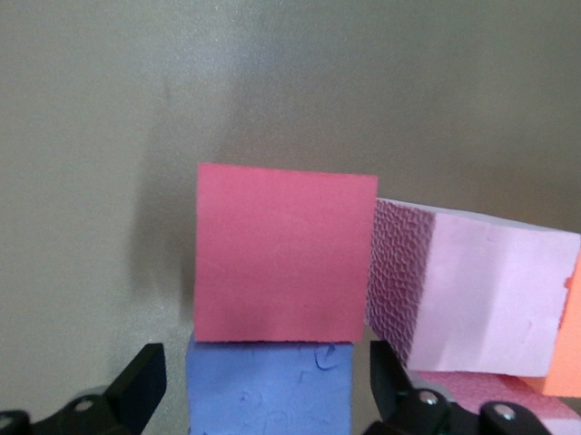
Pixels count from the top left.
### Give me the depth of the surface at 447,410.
Close to 0.099 m.

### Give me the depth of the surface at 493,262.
Close to 0.123 m.

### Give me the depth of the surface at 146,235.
Close to 0.166 m.

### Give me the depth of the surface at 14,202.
Close to 0.156 m.

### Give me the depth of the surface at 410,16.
Close to 0.168 m.

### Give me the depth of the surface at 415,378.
Close to 0.152 m.

